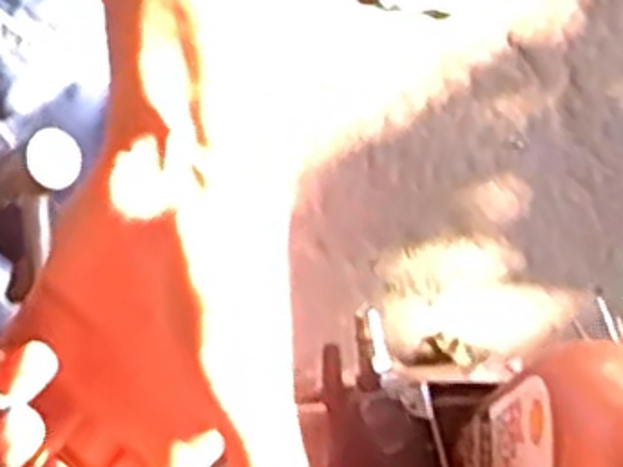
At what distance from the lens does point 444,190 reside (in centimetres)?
141.5

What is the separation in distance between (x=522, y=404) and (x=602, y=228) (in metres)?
0.932

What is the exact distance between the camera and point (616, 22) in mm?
1493

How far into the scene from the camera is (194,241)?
0.325 meters

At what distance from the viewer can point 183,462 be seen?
0.362m

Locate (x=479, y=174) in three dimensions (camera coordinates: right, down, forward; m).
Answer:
(0.200, -0.071, 1.416)

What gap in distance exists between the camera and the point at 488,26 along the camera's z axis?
4.783 feet

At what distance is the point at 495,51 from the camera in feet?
4.770

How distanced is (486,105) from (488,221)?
14.7cm

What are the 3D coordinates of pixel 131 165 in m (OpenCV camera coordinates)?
(-0.053, -0.020, 0.334)

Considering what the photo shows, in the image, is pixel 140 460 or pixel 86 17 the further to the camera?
pixel 86 17

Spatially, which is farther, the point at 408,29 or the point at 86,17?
the point at 408,29

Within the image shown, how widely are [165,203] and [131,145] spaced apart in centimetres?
2.2

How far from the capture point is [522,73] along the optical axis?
1.455m

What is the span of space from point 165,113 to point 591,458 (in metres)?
0.215

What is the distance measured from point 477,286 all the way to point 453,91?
24.4 cm

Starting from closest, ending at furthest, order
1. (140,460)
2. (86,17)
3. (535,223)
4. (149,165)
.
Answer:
(149,165)
(140,460)
(86,17)
(535,223)

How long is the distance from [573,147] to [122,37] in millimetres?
1177

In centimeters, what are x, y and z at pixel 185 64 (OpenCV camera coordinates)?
(-3.6, -4.8, 32.8)

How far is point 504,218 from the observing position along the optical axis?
1.404 m

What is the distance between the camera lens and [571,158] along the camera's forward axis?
4.730ft

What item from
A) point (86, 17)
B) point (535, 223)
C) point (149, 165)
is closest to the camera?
point (149, 165)
